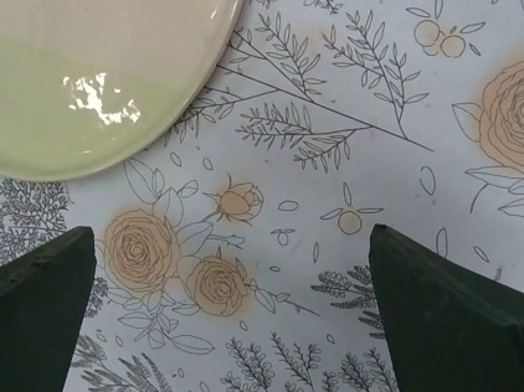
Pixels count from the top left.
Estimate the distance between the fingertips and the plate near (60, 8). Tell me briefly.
Straight-line range from the fingertips to the plate: 0.149 metres.
